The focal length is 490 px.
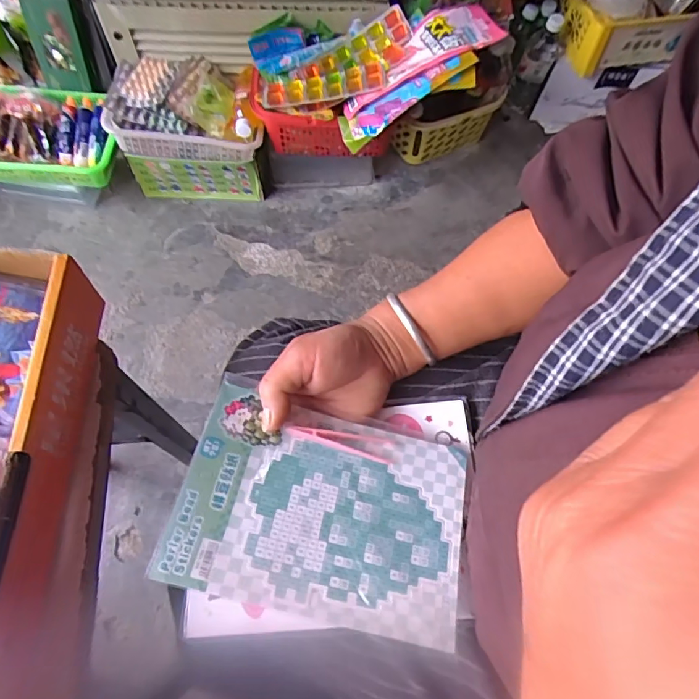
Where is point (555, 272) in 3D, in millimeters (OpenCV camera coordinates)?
(137, -51, 329)

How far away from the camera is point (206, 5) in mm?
836

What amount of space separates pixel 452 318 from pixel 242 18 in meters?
0.78

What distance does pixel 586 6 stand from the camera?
898 millimetres

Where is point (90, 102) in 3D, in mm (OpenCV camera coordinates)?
(-469, -446, 893)

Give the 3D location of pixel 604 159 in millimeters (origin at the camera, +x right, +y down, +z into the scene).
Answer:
(151, -113, 292)

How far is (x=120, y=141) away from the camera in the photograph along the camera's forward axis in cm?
86.0

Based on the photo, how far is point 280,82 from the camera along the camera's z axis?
0.85m

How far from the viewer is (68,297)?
0.36m

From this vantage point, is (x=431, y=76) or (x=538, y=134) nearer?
(x=431, y=76)

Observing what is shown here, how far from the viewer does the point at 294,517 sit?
0.31 meters

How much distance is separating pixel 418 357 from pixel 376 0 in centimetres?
77.1

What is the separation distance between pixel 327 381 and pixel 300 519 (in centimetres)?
8.9

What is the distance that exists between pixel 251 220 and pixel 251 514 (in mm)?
772

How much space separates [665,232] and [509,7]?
996 millimetres

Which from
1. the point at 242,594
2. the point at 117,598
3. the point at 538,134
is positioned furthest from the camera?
the point at 538,134

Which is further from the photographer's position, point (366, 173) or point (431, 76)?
point (366, 173)

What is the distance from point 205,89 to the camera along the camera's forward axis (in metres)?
0.87

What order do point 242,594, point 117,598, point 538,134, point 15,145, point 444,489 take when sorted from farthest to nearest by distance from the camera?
1. point 538,134
2. point 15,145
3. point 117,598
4. point 444,489
5. point 242,594

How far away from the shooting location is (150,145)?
0.87 meters

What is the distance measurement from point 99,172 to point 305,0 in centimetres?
45.9

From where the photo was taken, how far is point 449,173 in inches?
40.22

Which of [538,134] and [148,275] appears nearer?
[148,275]
